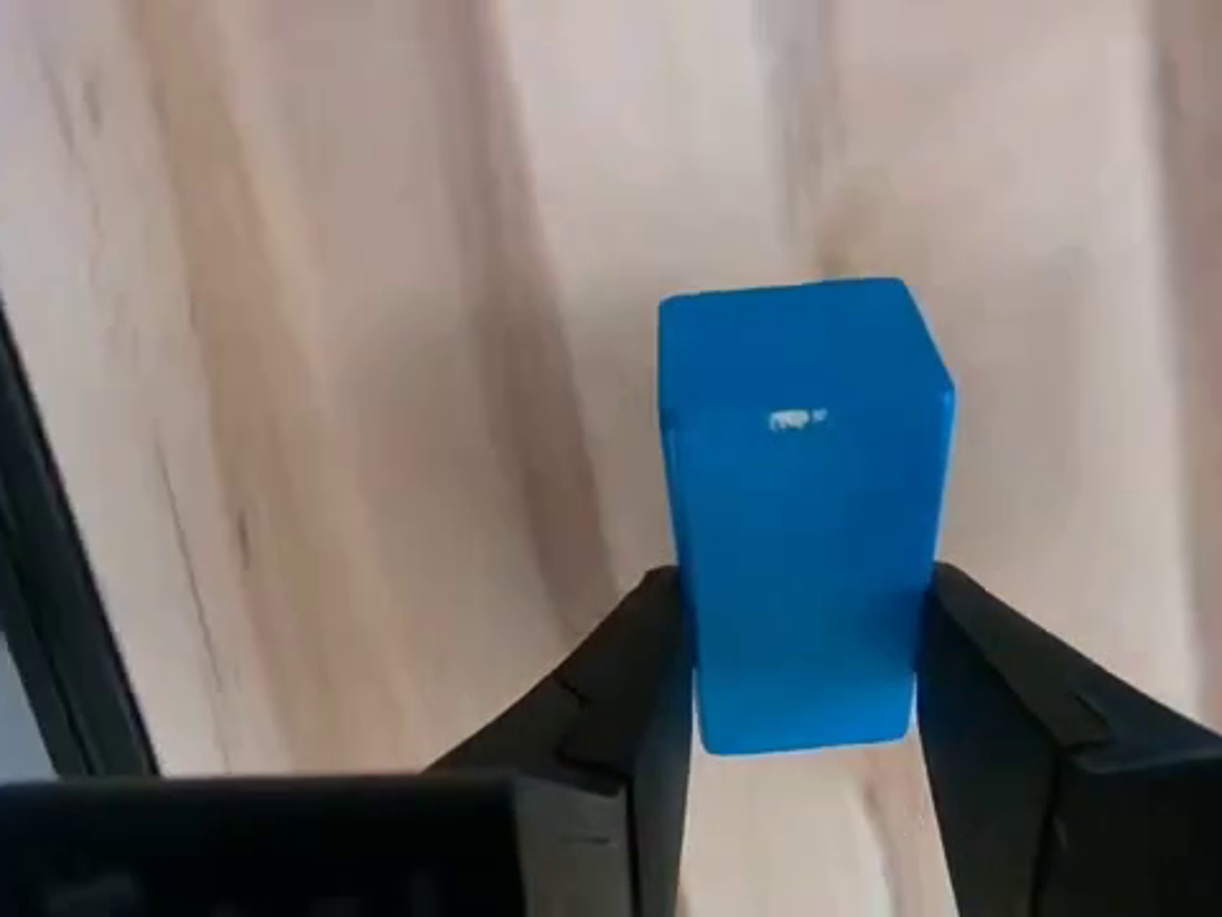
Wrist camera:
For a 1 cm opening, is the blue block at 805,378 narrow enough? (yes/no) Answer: No.
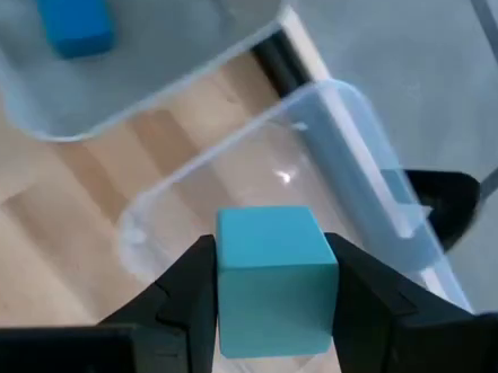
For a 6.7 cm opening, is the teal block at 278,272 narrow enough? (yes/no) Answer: Yes.
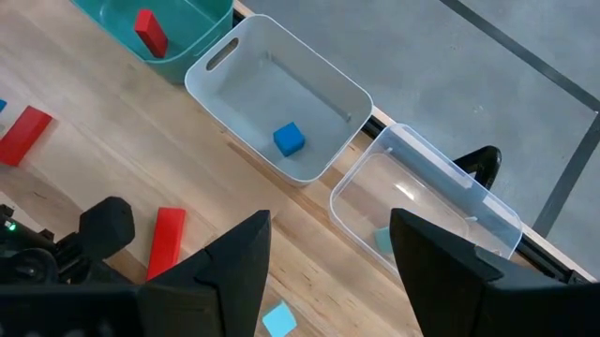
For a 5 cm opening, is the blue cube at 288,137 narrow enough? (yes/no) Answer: Yes.
